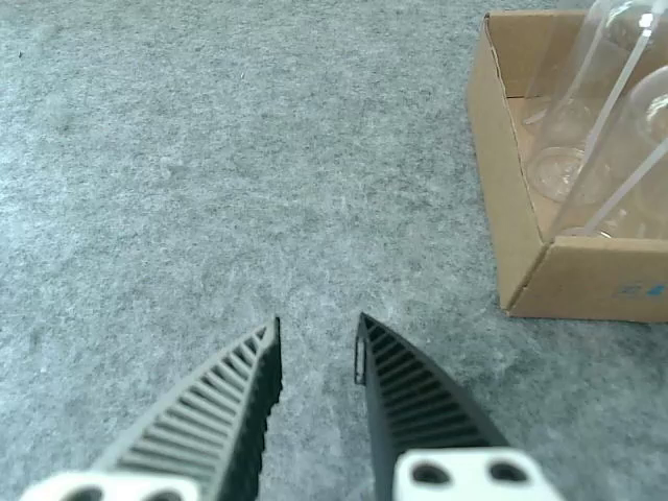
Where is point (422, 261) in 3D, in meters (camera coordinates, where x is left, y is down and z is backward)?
(-0.043, 0.004, -0.225)

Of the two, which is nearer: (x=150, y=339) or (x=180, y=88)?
(x=150, y=339)

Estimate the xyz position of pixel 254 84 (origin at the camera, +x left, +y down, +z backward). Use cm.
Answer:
(5.0, -10.9, -30.3)

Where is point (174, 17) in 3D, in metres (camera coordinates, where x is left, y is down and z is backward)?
(0.116, -0.174, -0.347)

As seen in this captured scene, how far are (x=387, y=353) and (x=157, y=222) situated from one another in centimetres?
16.3

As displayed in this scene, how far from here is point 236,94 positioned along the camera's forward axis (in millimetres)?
298

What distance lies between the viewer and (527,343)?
0.200 meters

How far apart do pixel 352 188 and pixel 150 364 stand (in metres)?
0.129

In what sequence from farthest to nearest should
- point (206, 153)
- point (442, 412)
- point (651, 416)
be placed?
point (206, 153)
point (651, 416)
point (442, 412)

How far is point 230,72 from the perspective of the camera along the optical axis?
310 mm

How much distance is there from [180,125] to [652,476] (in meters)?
0.283

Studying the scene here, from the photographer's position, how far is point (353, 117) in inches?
11.14

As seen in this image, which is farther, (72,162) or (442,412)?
(72,162)

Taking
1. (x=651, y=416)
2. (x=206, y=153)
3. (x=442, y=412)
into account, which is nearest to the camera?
(x=442, y=412)

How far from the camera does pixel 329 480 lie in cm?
17.3

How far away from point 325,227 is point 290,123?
3.15 inches

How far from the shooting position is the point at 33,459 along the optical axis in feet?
0.604

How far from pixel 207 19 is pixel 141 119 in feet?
0.360

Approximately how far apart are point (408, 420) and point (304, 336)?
0.368ft

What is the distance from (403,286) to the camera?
218mm

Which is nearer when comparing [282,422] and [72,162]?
[282,422]

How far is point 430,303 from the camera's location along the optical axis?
21.3 centimetres

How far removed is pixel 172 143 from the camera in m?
0.274
